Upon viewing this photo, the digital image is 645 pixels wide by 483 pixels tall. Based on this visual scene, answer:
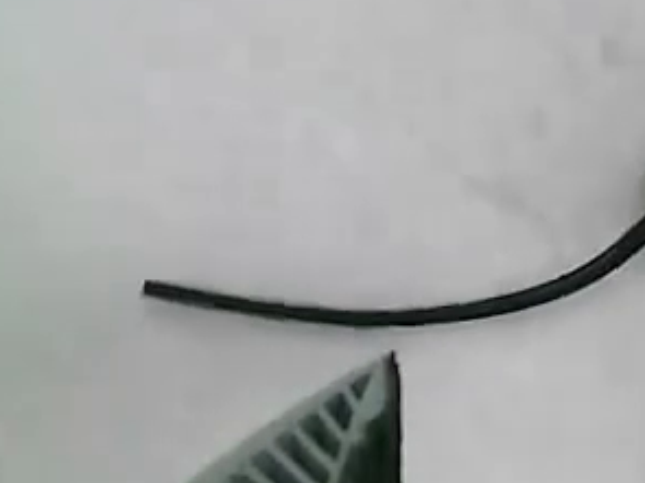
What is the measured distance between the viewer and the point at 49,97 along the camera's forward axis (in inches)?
10.22

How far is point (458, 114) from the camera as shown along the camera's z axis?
0.765 feet

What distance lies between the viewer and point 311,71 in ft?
0.796

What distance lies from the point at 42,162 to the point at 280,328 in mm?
74

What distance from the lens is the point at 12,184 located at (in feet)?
0.859

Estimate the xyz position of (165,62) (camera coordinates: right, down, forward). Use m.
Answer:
(-0.039, -0.045, 0.252)

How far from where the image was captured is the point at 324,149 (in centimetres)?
24.1

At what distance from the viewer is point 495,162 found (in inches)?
9.08

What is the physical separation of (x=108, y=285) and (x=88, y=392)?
2.7 centimetres

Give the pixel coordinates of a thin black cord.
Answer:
[396, 317]

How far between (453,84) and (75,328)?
0.111 meters

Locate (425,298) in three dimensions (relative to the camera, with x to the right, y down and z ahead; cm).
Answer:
(2.4, 1.4, 23.4)

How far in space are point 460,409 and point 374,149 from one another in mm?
65

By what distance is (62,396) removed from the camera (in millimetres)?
257

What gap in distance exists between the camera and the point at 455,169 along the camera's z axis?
0.233 m
